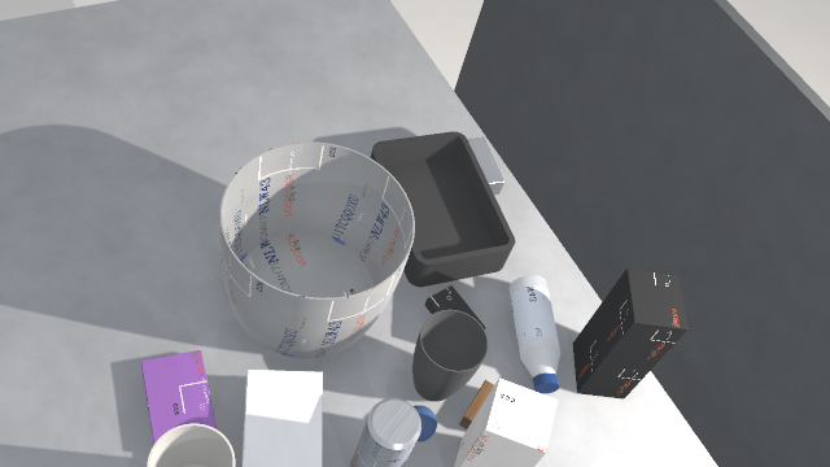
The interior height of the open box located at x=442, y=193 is 0.044 m.
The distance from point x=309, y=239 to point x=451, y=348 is 0.234 m.
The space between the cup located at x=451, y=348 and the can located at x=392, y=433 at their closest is 0.066 m.
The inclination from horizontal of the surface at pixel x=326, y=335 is 85 degrees.
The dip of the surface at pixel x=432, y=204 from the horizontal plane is 0 degrees.
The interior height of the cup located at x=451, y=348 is 0.104 m.
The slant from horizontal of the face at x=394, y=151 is 89 degrees.
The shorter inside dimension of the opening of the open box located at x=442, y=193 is 0.121 m.
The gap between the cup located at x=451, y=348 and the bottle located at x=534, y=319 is 0.077 m.
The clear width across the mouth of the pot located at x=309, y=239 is 0.204 m.
